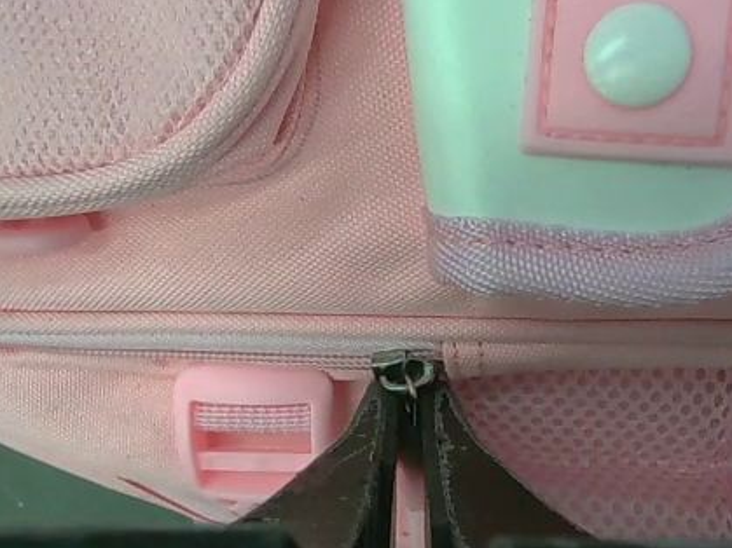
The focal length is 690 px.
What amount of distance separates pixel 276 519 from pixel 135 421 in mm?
80

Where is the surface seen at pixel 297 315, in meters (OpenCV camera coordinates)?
(-0.012, 0.008, 0.127)

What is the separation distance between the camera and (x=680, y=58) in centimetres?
8.2

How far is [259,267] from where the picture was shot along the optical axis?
12.3cm

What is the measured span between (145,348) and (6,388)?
40 millimetres

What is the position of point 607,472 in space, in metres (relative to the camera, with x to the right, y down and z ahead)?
(0.050, 0.041, 0.136)

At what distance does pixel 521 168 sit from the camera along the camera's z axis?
89 mm

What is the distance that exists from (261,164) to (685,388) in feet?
0.29

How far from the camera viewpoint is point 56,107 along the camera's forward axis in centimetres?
10.3

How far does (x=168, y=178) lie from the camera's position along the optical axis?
0.10 metres

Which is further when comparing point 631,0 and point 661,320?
point 661,320

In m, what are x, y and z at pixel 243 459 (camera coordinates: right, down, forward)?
(-0.025, 0.039, 0.143)

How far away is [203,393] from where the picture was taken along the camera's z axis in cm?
13.8

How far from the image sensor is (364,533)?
74 mm

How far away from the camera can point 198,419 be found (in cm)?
14.1

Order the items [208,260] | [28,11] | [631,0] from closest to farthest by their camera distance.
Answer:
[631,0] → [28,11] → [208,260]

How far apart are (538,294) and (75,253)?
0.289ft

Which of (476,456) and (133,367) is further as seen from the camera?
(133,367)

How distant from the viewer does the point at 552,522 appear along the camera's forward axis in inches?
2.98

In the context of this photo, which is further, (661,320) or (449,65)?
(661,320)

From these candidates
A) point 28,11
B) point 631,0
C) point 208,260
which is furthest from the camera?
point 208,260

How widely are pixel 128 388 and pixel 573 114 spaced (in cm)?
10.7

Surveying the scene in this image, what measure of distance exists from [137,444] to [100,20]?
0.09 m
